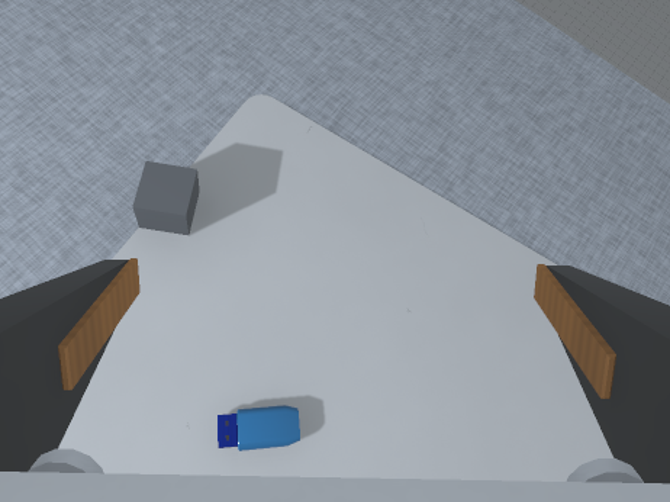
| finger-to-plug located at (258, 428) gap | 20.3 centimeters |
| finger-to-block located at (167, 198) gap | 21.7 centimeters |
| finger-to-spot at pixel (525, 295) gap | 26.0 centimeters |
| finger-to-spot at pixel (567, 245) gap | 28.7 centimeters |
